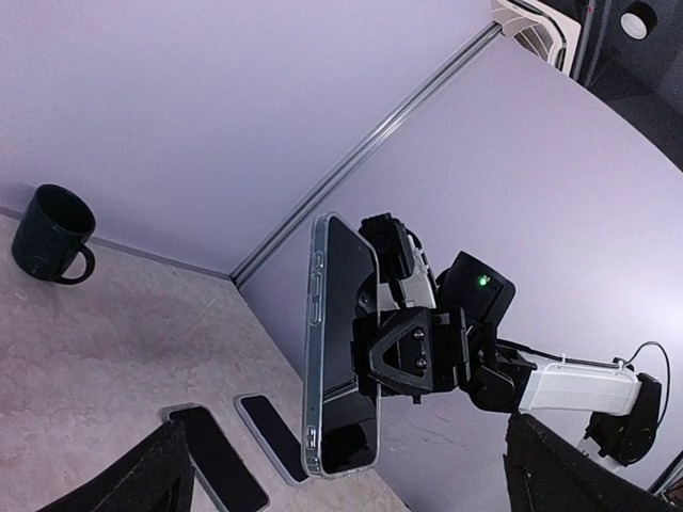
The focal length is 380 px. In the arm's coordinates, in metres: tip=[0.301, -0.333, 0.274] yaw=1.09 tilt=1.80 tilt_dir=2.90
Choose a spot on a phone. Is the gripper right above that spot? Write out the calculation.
Phone: pixel (344, 341)
Where the gripper would land: below the image
Error right in the image ≈ 0.006 m
Error up in the image ≈ 0.108 m
Image right, in the arm's axes = (cos(yaw), sin(yaw)) = (cos(1.09), sin(1.09)) = (0.462, 0.887)
Image up, in the arm's axes = (-sin(yaw), cos(yaw)) = (-0.887, 0.462)
Move = error right * image right + error up * image up = 0.006 * (0.462, 0.887) + 0.108 * (-0.887, 0.462) = (-0.093, 0.055) m
New position = tip + move = (0.301, -0.333) + (-0.093, 0.055) = (0.208, -0.278) m
Distance to move = sqrt((-0.093)^2 + 0.055^2) = 0.108 m
Lined up (within 0.02 m)? 0.108 >= 0.02, so no
